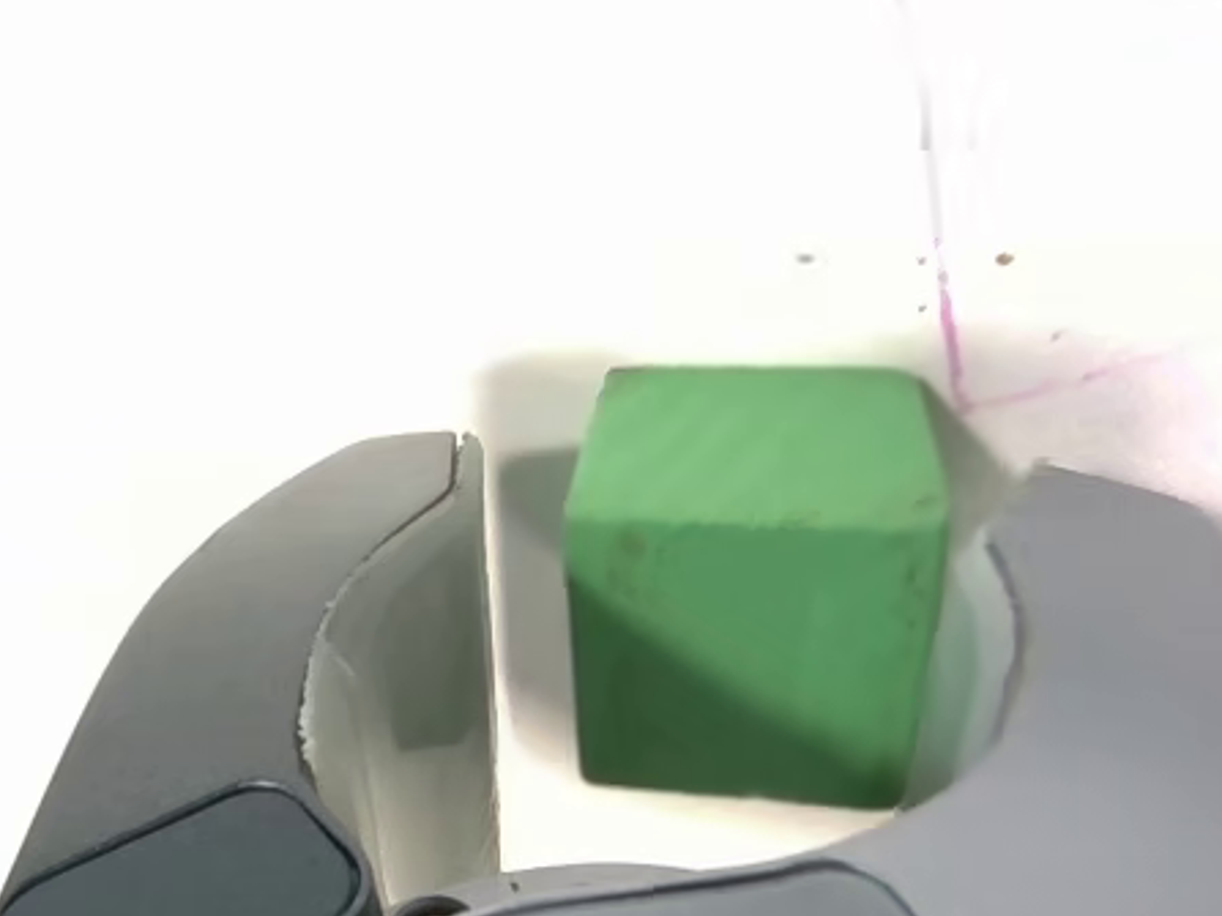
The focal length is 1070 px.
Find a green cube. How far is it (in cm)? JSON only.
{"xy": [761, 572], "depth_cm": 11.3}
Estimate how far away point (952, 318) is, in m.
0.131
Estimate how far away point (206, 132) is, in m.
0.142
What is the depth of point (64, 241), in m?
0.157
